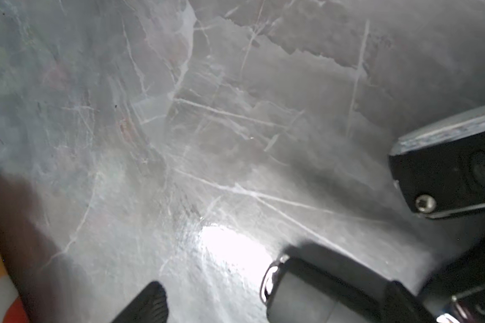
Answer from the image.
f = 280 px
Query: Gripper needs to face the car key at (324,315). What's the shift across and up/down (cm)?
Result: 2.6 cm to the right and 3.4 cm down
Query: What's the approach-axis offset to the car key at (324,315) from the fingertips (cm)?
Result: Approximately 1.7 cm
